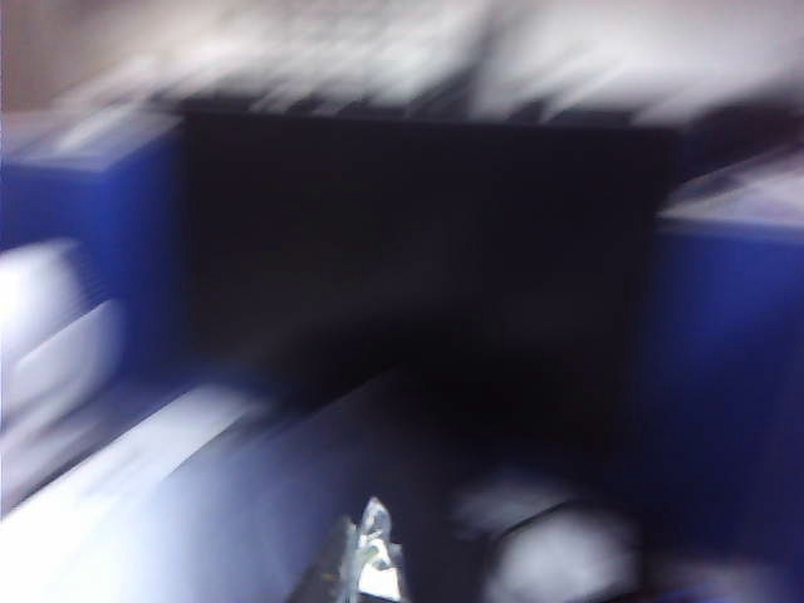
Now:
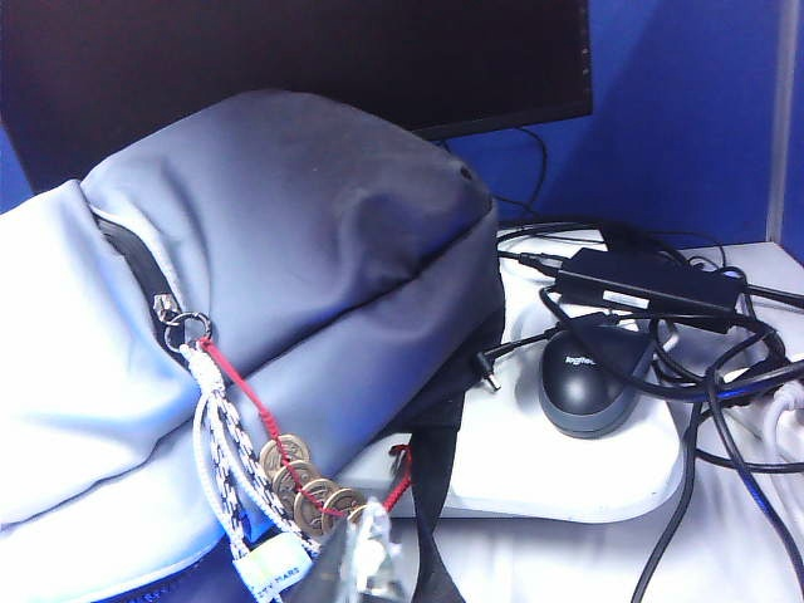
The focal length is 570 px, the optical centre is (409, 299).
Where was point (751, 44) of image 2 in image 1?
out of view
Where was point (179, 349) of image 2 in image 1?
out of view
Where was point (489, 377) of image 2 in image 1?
out of view
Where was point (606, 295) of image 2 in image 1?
out of view
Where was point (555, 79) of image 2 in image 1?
[629, 435]
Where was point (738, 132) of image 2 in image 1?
[783, 472]
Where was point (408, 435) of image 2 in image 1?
out of view
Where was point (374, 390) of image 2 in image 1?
out of view
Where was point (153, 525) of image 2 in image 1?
out of view
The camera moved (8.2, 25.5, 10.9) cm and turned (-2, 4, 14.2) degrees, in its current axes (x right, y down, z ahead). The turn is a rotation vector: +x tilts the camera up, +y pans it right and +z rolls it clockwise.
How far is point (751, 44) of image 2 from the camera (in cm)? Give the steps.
In image 1: out of view, so can't triangulate
Depth by eye ≈ 58.3 cm
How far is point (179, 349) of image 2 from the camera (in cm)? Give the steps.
In image 1: out of view, so can't triangulate
Depth by eye ≈ 28.1 cm
